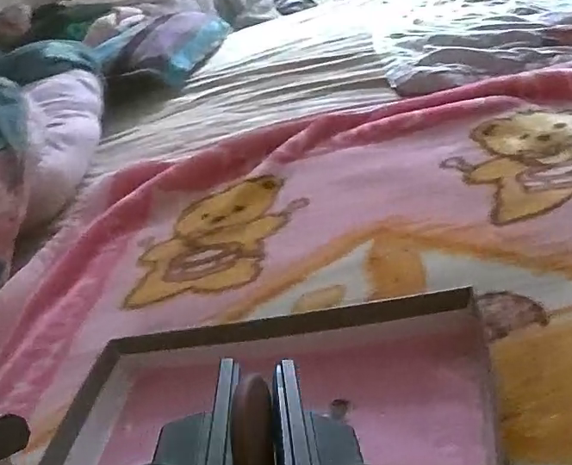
[INFO] closer to viewer the point at column 169, row 403 vs the point at column 472, row 9: point at column 169, row 403
[INFO] farther item, the point at column 59, row 68 vs the point at column 264, row 118: point at column 59, row 68
[INFO] Euclidean the point at column 472, row 9–the point at column 31, row 220 (centimeters): 94
